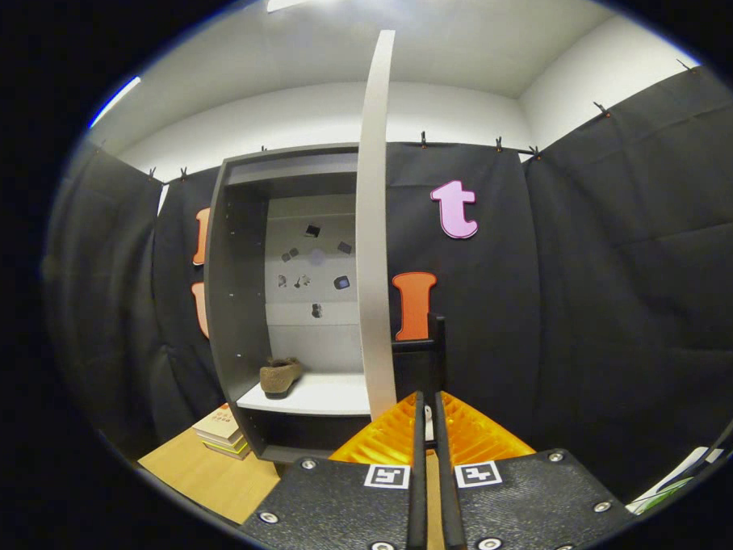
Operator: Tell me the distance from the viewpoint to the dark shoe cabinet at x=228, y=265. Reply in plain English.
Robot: The camera is 55 centimetres from the dark shoe cabinet at x=228, y=265.
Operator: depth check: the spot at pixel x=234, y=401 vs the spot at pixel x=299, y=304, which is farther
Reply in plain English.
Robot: The spot at pixel x=299, y=304 is deeper.
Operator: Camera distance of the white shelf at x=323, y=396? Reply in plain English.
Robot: The camera is 53 centimetres from the white shelf at x=323, y=396.
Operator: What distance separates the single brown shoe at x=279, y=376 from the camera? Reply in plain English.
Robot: I'd estimate 52 centimetres.
